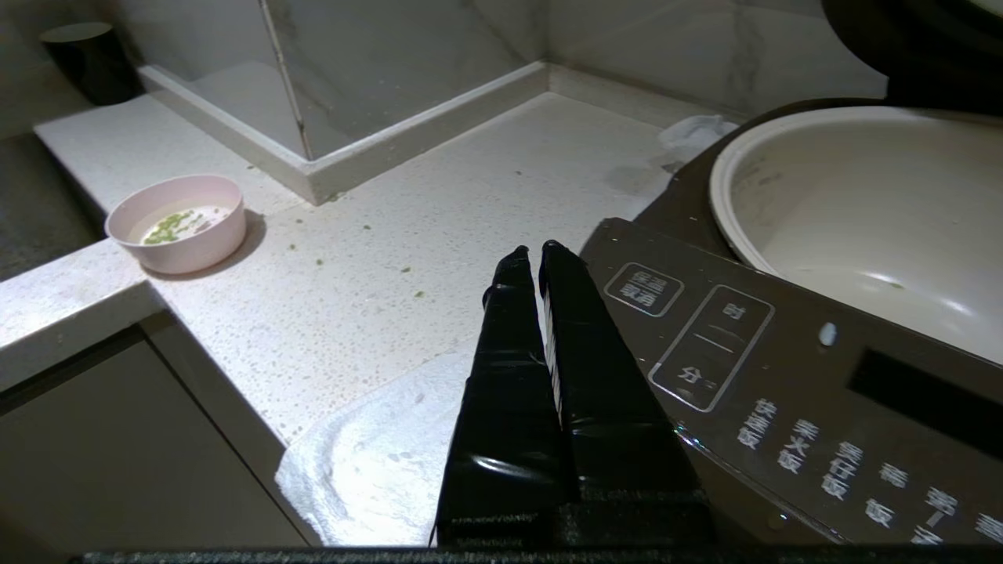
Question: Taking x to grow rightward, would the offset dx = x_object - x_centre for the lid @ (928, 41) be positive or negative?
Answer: positive

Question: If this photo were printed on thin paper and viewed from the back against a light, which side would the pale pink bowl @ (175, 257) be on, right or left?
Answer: right

